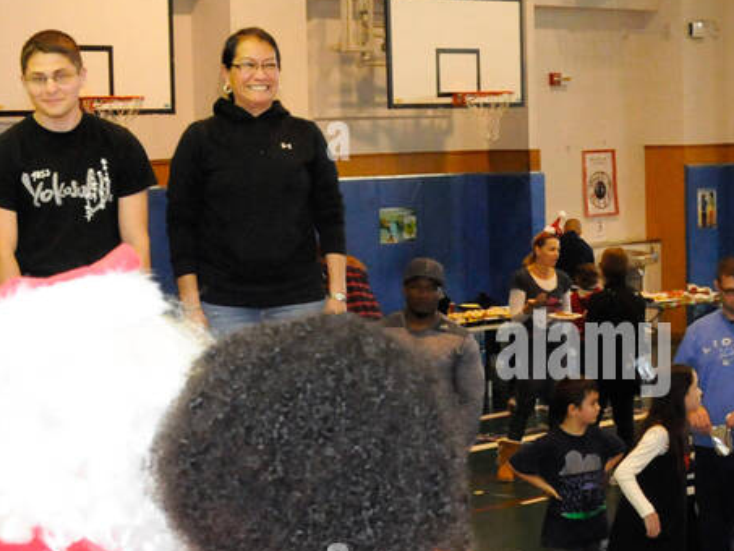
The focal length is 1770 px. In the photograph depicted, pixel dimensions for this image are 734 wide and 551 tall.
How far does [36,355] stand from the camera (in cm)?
176

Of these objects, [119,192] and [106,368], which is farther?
[119,192]

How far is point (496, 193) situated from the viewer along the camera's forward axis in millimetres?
16068

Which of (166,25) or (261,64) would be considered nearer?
(261,64)

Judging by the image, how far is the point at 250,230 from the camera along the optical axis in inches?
228

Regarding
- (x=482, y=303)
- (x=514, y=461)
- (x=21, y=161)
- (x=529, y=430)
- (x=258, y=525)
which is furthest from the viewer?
(x=482, y=303)

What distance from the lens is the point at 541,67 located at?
1657cm

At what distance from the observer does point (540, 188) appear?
15.9m

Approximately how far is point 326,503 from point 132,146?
4.07 m

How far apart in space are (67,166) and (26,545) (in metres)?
3.99

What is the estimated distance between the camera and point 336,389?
5.51 ft

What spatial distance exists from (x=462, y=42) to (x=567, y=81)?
196cm

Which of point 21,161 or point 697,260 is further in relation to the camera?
point 697,260

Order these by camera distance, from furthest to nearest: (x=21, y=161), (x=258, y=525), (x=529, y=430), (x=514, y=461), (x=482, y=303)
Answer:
1. (x=482, y=303)
2. (x=529, y=430)
3. (x=514, y=461)
4. (x=21, y=161)
5. (x=258, y=525)

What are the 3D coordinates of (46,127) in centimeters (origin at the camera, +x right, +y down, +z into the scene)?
(-94, -43, 550)

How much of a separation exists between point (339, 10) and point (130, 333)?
1321 centimetres

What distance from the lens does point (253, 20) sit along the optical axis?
13.8m

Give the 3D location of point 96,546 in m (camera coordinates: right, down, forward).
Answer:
(-0.24, 0.24, 1.58)

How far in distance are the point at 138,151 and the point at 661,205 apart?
12.4 m

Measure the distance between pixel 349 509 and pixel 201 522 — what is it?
14 centimetres

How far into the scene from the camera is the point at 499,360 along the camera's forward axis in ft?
43.2

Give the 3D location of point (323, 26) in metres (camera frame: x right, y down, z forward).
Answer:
(-0.34, -2.01, 14.82)

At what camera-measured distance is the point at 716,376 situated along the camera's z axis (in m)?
7.32
